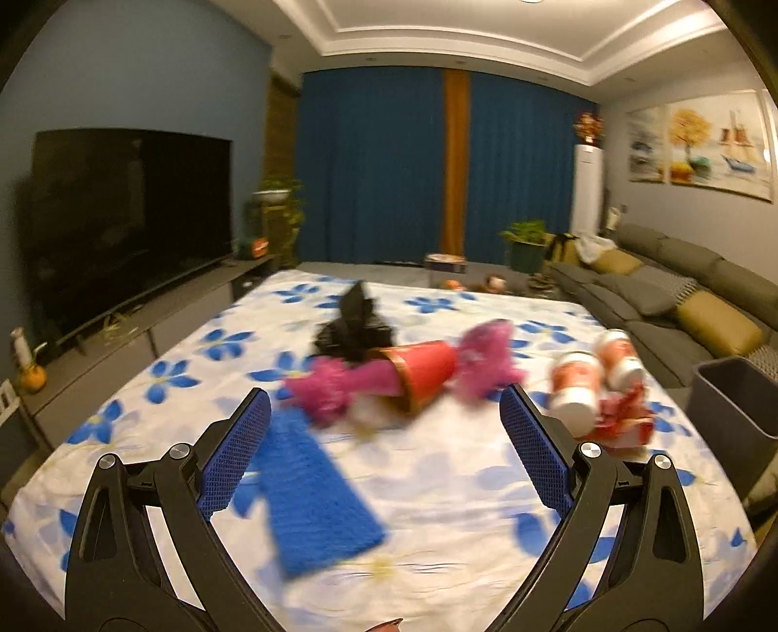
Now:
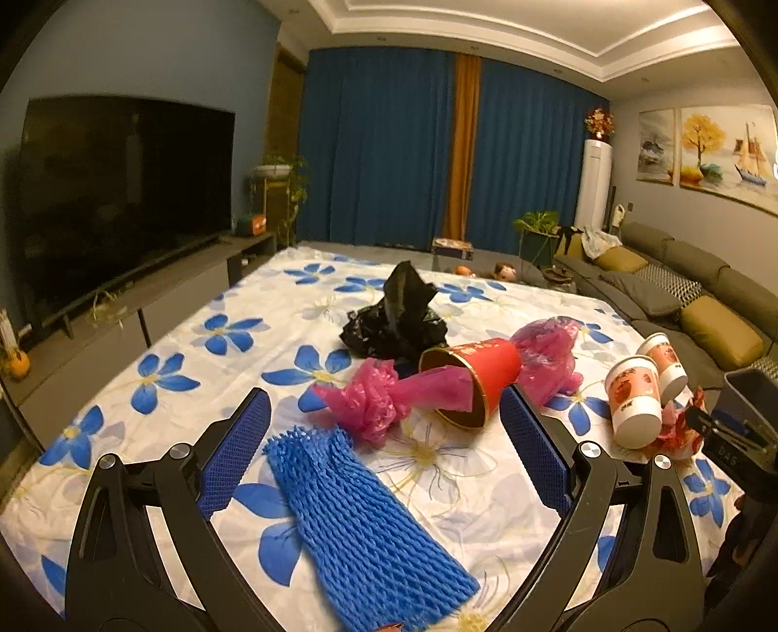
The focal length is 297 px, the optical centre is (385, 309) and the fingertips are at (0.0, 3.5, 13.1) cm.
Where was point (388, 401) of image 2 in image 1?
[335, 388]
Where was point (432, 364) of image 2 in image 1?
[369, 360]
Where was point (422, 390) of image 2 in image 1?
[362, 380]
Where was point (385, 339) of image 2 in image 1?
[347, 344]
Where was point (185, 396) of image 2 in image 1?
[189, 390]
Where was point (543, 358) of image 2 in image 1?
[479, 355]
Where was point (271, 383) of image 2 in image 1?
[256, 380]
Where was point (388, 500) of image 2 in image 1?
[328, 463]
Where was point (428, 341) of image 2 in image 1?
[372, 344]
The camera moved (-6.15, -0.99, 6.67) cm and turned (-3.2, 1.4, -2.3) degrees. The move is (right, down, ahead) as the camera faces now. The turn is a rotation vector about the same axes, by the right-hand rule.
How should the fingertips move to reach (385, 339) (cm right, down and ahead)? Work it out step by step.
Same point in image 1: (347, 344)
Lens distortion: small
Corrected for the turn = (347, 344) rotated by (3.2, -1.4, 2.3) degrees = (339, 326)
Shift in x = 339 - 385 = -46 px
Pixels from centre = 339 - 385 = -46 px
Depth = (focal length * move right - pixels from centre * move ahead) / shift = (297 * (-6.15) - (-46) * 6.67) / (-46) = (-1826.55 - (-306.82)) / (-46) = -1519.73 / (-46) = 33.0 cm
Right of the camera = (x - centre x) * depth / focal length = (385 - 385) * 33.0 / 297 = 0.0 cm
Down from the camera = (y - centre y) * depth / focal length = (339 - 309) * 33.0 / 297 = 3.3 cm
Offset = (right, down, depth) - fingertips = (0.0, 3.3, 33.0) - (0.0, 3.5, 13.1) = (0.0, -0.2, 19.9) cm
Between the fingers? no
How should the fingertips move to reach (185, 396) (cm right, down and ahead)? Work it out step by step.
Same point in image 1: (189, 390)
Lens distortion: noticeable, but triangulation still works here
Corrected for the turn = (189, 390) rotated by (3.2, -1.4, 2.3) degrees = (178, 366)
Shift in y = 366 - 396 = -30 px
Pixels from centre = 366 - 309 = 57 px
Depth = (focal length * move down - pixels from centre * move ahead) / shift = (297 * (-0.99) - 57 * 6.67) / (-30) = (-294.03 - 380.19) / (-30) = -674.22 / (-30) = 22.5 cm
Right of the camera ~ -18.9 cm
Down from the camera ~ 8.2 cm
Offset = (right, down, depth) - fingertips = (-18.9, 8.2, 22.5) - (0.0, 3.5, 13.1) = (-18.9, 4.7, 9.4) cm
Between the fingers? no
